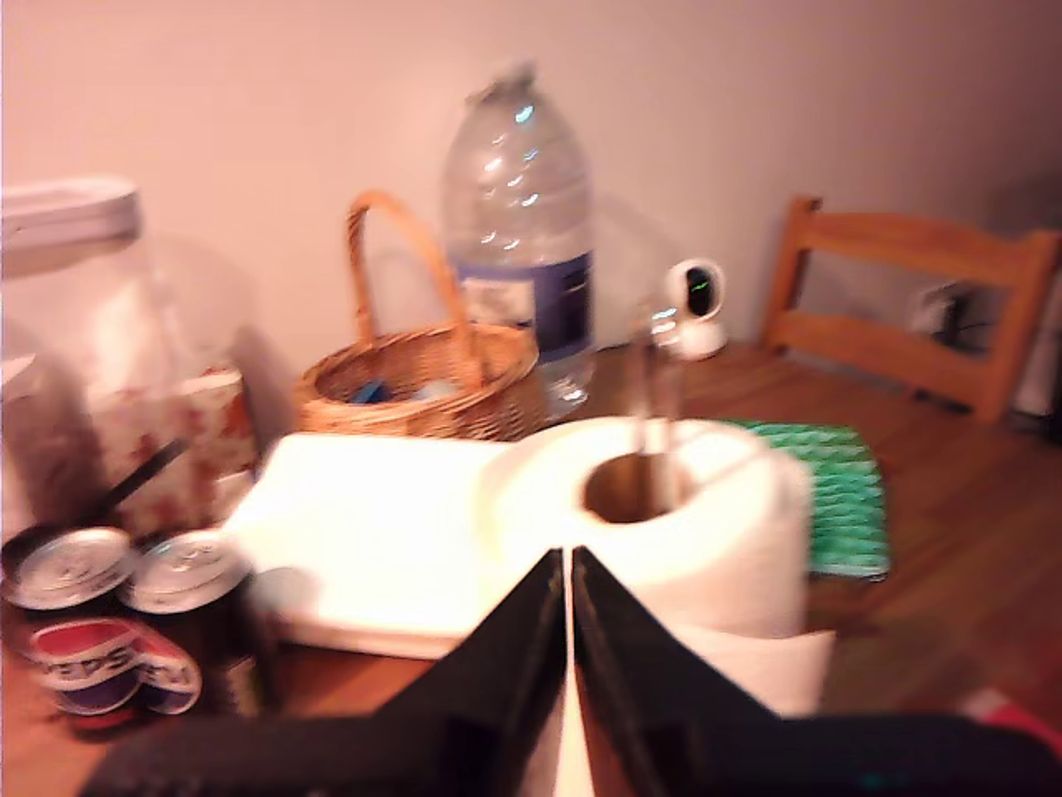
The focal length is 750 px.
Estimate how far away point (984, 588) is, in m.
0.530
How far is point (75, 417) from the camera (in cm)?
57.6
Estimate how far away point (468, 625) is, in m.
0.435
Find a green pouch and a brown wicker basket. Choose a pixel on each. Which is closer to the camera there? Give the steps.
Green pouch: at (850, 547), depth ≈ 54.5 cm
Brown wicker basket: at (500, 402), depth ≈ 60.3 cm
Depths: 54.5 < 60.3
Closer to the camera: green pouch
